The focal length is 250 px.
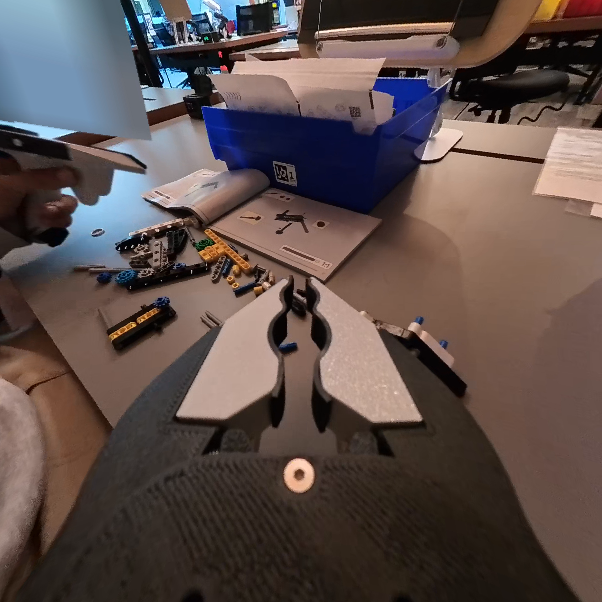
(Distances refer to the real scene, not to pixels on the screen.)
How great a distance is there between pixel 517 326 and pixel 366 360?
0.19 m

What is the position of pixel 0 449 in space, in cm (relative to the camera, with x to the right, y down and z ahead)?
(-19.3, 9.5, 16.2)

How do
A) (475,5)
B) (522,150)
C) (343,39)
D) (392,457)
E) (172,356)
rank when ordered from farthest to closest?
(522,150), (343,39), (475,5), (172,356), (392,457)

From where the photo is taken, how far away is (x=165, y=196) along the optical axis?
0.40 m

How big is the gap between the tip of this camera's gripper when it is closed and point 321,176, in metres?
0.23

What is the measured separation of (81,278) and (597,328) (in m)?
0.49

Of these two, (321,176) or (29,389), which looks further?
(321,176)

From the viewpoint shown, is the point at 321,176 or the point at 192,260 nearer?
the point at 192,260

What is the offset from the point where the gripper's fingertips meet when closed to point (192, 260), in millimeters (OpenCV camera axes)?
(-126, -33, 142)

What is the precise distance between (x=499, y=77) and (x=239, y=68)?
2222mm

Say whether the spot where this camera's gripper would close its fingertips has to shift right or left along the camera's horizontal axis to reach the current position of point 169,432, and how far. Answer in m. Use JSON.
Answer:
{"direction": "left", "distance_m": 0.032}

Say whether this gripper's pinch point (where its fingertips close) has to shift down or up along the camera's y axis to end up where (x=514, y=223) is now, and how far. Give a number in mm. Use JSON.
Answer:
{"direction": "up", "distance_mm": 74}

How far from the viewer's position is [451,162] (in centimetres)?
40.6

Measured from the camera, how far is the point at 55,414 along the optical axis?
0.19 m

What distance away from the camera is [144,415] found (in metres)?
0.06

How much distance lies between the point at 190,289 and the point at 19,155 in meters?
0.21

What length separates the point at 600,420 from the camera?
0.15 metres

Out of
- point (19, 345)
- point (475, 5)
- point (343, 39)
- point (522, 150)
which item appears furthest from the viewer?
point (522, 150)

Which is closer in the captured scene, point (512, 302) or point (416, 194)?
point (512, 302)

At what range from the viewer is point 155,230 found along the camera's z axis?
0.34 metres

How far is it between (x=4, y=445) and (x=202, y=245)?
0.730ft

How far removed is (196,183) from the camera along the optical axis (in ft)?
1.41

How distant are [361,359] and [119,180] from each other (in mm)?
596

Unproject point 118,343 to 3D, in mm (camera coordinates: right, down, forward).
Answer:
(-155, 36, 215)

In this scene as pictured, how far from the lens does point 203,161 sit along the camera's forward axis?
0.51m

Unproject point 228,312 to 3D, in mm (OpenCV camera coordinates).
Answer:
(-68, 11, 237)

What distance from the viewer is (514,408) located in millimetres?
162
